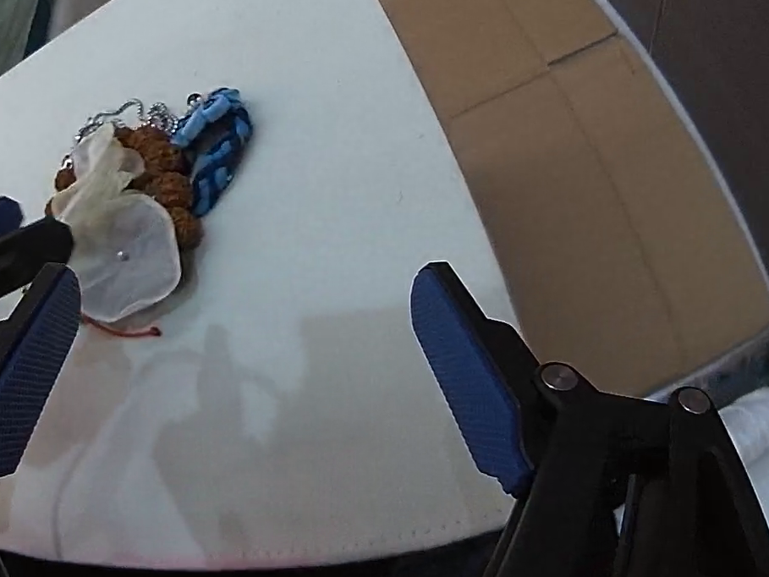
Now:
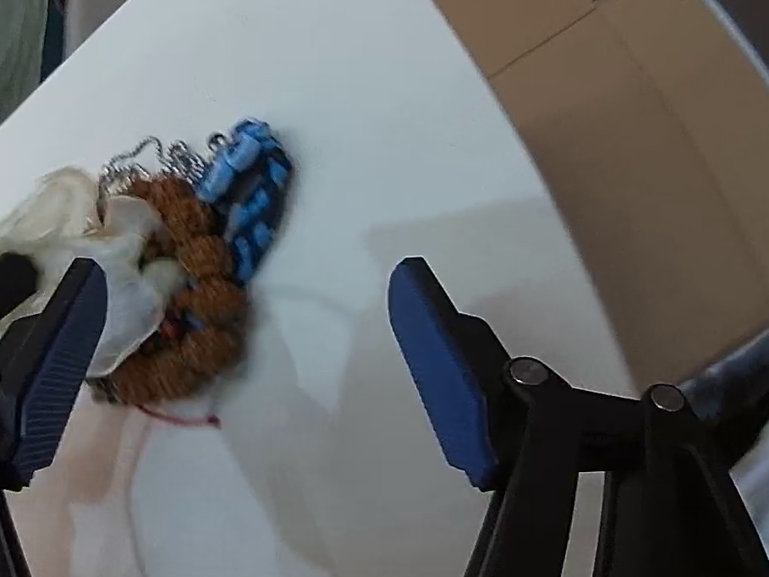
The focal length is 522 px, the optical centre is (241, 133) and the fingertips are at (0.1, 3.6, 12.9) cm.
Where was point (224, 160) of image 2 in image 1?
[199, 112]
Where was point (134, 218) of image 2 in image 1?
[113, 161]
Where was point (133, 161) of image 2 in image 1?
[115, 117]
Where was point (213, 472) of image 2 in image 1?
[152, 380]
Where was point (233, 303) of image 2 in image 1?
[190, 230]
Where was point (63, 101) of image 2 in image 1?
[43, 76]
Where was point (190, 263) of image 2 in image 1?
[159, 192]
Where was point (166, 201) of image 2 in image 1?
[144, 142]
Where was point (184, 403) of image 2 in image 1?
[129, 315]
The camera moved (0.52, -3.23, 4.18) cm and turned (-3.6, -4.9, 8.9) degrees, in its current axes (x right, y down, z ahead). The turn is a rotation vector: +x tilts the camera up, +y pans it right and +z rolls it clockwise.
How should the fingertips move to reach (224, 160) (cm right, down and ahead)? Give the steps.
In image 1: (199, 112)
Lens distortion: small
Corrected for the turn = (199, 112) rotated by (3.6, 4.9, -8.9) degrees = (238, 83)
Shift in y = 83 − 160 = -77 px
Pixels from centre = 83 − 133 = -50 px
Depth = (focal length × move down − pixels from centre × move ahead) ÷ shift = (522 × (-3.23) − (-50) × 4.18) ÷ (-77) = (-1686.06 − (-209)) ÷ (-77) = -1477.06 ÷ (-77) = 19.2 cm
Right of the camera = (x − centre x) × depth ÷ focal length = (224 − 241) × 19.2 ÷ 522 = -0.6 cm
Down from the camera = (y − centre y) × depth ÷ focal length = (160 − 133) × 19.2 ÷ 522 = 1.0 cm
Offset = (right, down, depth) − fingertips = (-0.6, 1.0, 19.2) − (0.1, 3.6, 12.9) = (-0.7, -2.6, 6.3) cm
Is that point where the fingertips would close? no
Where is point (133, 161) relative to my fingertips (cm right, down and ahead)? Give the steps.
In image 1: (115, 117)
Lens distortion: small
Corrected for the turn = (115, 117) rotated by (3.6, 4.9, -8.9) degrees = (158, 101)
Shift in y = 101 − 161 = -60 px
Pixels from centre = 101 − 133 = -32 px
Depth = (focal length × move down − pixels from centre × move ahead) ÷ shift = (522 × (-3.23) − (-32) × 4.18) ÷ (-60) = (-1686.06 − (-133.76)) ÷ (-60) = -1552.3 ÷ (-60) = 25.9 cm
Right of the camera = (x − centre x) × depth ÷ focal length = (133 − 241) × 25.9 ÷ 522 = -5.4 cm
Down from the camera = (y − centre y) × depth ÷ focal length = (161 − 133) × 25.9 ÷ 522 = 1.4 cm
Offset = (right, down, depth) − fingertips = (-5.4, 1.4, 25.9) − (0.1, 3.6, 12.9) = (-5.5, -2.2, 13.0) cm
Is that point where the fingertips would close? no
